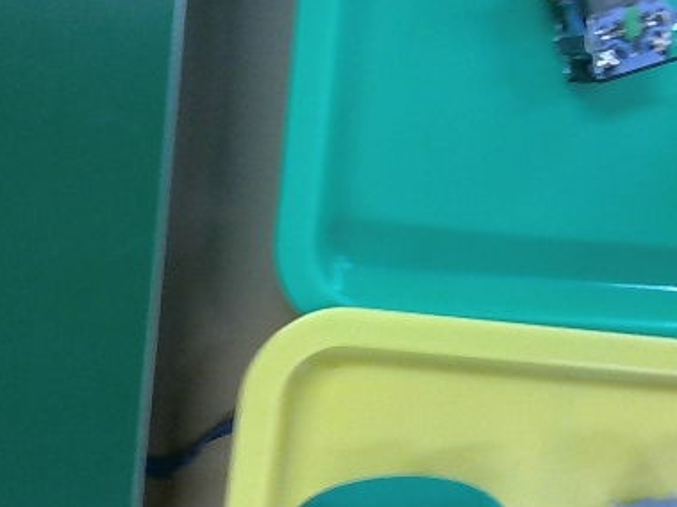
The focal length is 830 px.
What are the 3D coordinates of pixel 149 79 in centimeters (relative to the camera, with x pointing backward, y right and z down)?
(-23.5, -5.4, -4.9)

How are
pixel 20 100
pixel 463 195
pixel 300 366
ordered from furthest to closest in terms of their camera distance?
pixel 463 195 > pixel 300 366 > pixel 20 100

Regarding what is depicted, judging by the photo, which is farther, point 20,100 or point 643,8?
point 643,8

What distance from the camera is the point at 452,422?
0.332m

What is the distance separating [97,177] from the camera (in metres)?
0.236

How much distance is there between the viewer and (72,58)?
9.02 inches

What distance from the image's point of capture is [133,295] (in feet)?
0.801

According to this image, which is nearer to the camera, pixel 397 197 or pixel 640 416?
pixel 397 197

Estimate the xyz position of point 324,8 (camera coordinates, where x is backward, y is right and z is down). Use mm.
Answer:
(-304, -5, -90)

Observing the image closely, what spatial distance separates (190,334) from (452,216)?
0.111 metres

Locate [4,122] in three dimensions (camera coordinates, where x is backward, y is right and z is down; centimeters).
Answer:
(-22.8, -9.2, -3.6)

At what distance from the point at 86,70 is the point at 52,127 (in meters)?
0.018

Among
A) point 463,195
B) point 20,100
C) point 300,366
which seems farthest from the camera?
point 463,195

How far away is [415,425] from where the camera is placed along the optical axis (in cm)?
33.0

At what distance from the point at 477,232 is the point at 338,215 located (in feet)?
0.184

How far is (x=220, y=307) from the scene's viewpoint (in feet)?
1.027

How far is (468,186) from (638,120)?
0.242ft

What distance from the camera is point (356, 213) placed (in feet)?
1.039

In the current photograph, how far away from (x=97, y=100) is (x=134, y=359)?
0.076 meters

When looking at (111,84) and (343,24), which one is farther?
(343,24)

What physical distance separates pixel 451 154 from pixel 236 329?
0.349ft

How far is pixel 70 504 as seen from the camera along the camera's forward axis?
25.0cm

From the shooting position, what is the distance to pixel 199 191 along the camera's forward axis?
12.08 inches
